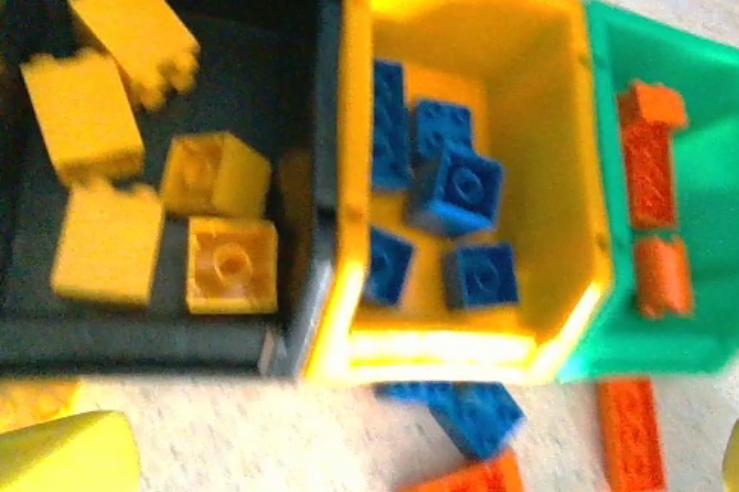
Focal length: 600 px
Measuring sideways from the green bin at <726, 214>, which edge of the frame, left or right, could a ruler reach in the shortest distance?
right

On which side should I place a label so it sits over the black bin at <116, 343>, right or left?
left

